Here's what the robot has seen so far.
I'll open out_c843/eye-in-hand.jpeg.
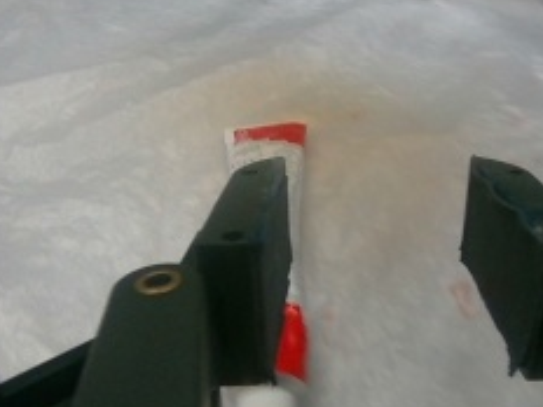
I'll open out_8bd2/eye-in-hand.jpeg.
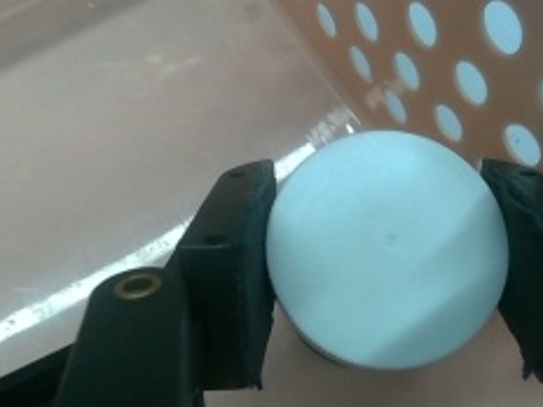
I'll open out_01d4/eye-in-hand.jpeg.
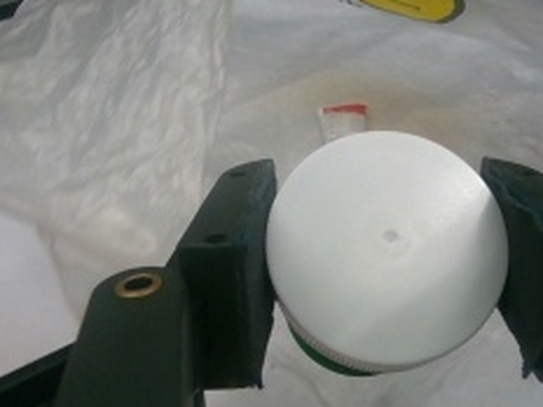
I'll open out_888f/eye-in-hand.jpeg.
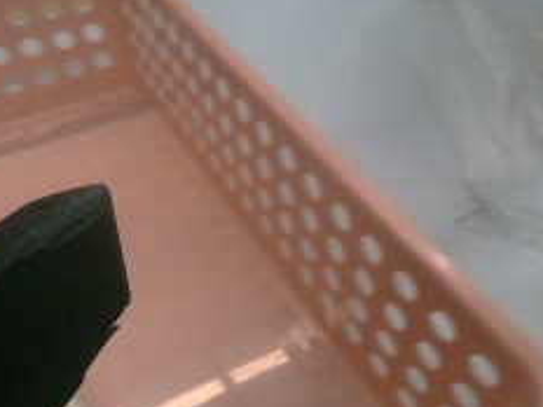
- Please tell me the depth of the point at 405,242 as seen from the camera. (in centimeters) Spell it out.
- Thirteen centimetres.
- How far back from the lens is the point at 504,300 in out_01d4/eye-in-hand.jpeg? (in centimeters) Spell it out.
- Nine centimetres.
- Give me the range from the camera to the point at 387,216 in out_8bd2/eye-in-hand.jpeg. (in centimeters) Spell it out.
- Eight centimetres.
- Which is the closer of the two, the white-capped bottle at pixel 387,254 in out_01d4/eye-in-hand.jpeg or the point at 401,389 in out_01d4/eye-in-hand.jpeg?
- The white-capped bottle at pixel 387,254 in out_01d4/eye-in-hand.jpeg.
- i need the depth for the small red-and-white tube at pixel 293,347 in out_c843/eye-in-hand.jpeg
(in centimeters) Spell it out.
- Fourteen centimetres.
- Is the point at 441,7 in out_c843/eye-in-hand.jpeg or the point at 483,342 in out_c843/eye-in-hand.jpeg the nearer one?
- The point at 483,342 in out_c843/eye-in-hand.jpeg.
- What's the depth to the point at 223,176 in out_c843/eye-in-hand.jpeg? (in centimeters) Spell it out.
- Twenty centimetres.
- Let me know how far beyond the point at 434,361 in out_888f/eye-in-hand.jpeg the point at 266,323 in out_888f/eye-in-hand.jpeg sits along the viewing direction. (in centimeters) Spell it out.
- Seven centimetres.
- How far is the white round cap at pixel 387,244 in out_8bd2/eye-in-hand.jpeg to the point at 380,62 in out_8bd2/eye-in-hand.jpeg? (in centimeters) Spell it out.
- Six centimetres.
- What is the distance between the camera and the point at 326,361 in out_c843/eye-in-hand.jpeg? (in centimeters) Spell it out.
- Fifteen centimetres.
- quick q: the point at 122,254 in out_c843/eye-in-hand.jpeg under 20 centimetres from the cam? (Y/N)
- Y.
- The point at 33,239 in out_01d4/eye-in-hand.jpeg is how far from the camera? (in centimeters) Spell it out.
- Twenty-nine centimetres.
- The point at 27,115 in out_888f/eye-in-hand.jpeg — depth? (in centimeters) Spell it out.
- Twenty-nine centimetres.
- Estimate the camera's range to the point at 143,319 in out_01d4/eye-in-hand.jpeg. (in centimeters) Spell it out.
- Seven centimetres.
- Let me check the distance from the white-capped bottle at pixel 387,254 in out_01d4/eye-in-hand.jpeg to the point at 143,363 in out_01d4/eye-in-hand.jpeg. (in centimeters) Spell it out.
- Four centimetres.
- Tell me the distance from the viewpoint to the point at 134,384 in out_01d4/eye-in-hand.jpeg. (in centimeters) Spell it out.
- Six centimetres.
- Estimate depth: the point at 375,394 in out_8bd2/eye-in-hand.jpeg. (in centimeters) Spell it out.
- Twelve centimetres.
